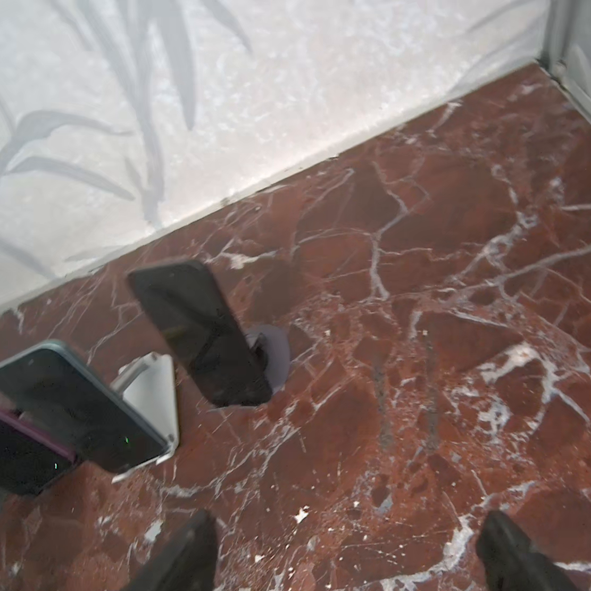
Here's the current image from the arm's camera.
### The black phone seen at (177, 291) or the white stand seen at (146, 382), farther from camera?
The white stand.

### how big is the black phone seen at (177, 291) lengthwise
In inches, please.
5.7 in.

